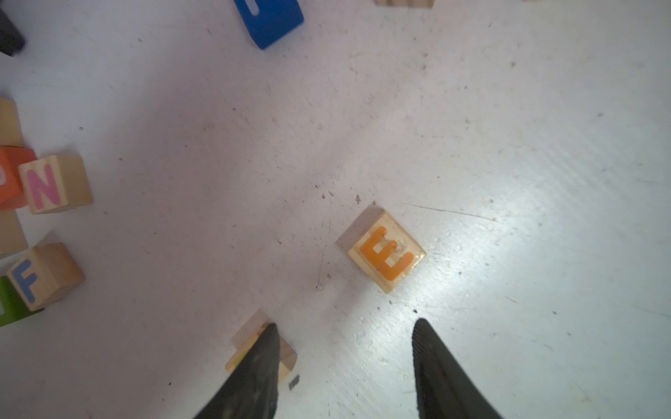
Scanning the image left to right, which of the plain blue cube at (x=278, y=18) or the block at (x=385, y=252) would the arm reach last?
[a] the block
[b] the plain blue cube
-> [a] the block
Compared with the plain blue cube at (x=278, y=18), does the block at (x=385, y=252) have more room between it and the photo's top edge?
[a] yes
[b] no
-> [a] yes
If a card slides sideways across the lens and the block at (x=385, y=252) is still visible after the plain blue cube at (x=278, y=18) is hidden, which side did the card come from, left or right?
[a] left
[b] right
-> [a] left
